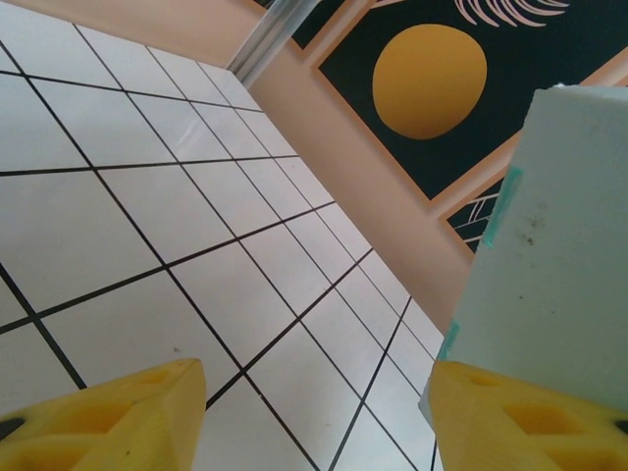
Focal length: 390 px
the surface at 471,287 camera depth: 10.2 cm
dist the surface at 569,321 to the surface at 282,426: 25.5 cm
the surface at 432,404 depth estimate: 9.4 cm
the surface at 282,426 depth estimate: 28.7 cm
distance camera to the surface at 301,336: 36.9 cm
distant one of the surface at 569,321, the surface at 293,379: the surface at 293,379
depth to the surface at 592,435: 6.1 cm
